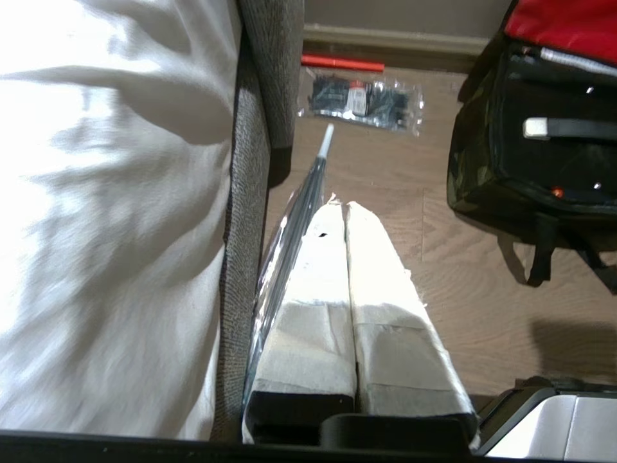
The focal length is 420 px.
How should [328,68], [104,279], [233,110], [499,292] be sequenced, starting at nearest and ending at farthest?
[104,279] < [233,110] < [499,292] < [328,68]

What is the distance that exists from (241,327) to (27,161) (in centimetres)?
34.4

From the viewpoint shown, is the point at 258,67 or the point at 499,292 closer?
the point at 258,67

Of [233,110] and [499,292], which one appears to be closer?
[233,110]

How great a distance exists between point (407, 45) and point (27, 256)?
73.9cm

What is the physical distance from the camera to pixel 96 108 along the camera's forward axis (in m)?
0.157

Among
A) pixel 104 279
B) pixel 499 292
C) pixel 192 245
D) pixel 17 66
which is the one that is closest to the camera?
pixel 17 66

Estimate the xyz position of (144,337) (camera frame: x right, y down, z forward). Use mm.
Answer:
(-80, 52, 201)

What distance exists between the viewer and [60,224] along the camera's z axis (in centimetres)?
14.1

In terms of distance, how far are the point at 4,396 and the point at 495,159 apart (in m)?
0.591

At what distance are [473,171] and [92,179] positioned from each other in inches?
22.73

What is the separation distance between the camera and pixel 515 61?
611 millimetres

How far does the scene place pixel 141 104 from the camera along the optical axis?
183 mm

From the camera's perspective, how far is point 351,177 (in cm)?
73.0

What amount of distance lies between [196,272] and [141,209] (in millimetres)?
104

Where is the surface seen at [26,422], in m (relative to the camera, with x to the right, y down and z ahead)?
(-0.087, 0.059, 0.126)

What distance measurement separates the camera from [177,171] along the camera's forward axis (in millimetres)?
223

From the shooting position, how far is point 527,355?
2.134 ft

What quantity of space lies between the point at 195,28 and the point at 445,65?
0.635 meters

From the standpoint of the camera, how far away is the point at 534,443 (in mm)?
382

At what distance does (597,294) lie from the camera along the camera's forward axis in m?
0.677

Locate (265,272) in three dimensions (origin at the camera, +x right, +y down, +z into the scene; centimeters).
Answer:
(-6.6, 6.4, 63.9)

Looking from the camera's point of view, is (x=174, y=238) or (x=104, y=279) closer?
(x=104, y=279)
